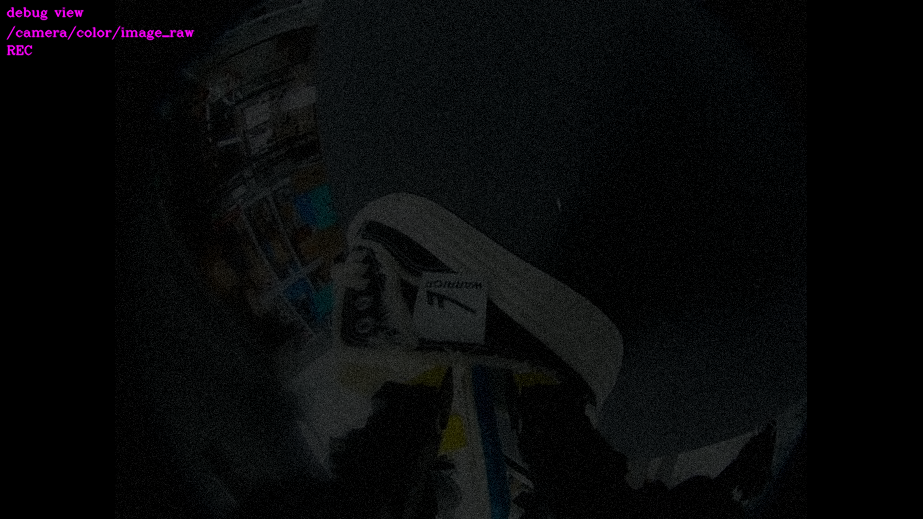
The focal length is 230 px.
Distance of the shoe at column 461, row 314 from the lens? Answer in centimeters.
10.6 centimeters.

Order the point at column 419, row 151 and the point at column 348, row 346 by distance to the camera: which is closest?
The point at column 348, row 346.

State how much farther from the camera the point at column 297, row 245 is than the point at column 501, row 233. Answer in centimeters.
201.4 centimeters.

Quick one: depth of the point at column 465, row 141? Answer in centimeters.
11.2 centimeters.

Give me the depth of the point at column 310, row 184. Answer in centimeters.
103.3 centimeters.

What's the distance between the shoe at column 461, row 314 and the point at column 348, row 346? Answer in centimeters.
5.7 centimeters.

